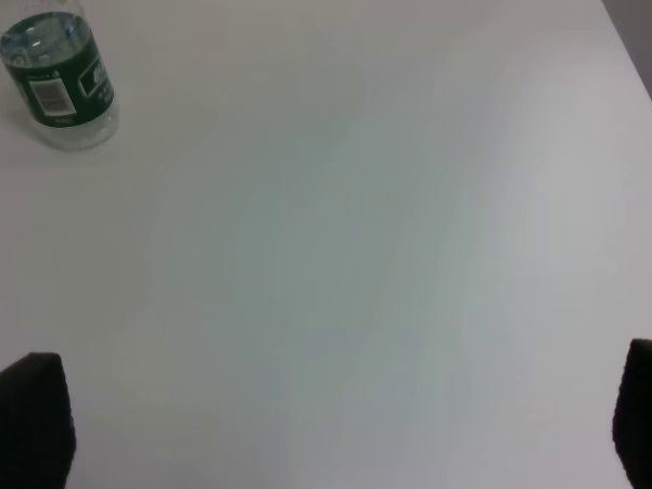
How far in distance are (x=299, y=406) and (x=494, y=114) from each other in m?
0.253

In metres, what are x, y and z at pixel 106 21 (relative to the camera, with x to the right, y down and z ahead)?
(-0.181, -0.184, 0.545)

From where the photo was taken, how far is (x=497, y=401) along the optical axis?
1.084 ft

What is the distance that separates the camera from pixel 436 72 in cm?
49.2

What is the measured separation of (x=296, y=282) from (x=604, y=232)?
0.187 m

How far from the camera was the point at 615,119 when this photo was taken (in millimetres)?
455

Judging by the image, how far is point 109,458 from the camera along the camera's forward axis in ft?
1.045

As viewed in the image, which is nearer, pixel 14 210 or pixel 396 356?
pixel 396 356

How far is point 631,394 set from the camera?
11.2 centimetres

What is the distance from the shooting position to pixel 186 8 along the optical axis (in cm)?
55.4

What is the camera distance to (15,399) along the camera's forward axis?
10.4 cm

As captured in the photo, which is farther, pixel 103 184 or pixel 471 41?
pixel 471 41

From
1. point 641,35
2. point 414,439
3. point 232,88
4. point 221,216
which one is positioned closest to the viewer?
point 414,439

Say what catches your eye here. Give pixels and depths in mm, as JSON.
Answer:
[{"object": "bottle", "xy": [54, 80], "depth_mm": 404}]

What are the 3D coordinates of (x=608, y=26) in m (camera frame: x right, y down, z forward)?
(0.221, -0.171, 0.519)

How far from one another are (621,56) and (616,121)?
7.4 cm

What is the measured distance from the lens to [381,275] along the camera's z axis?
1.245ft

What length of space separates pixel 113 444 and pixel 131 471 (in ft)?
0.058
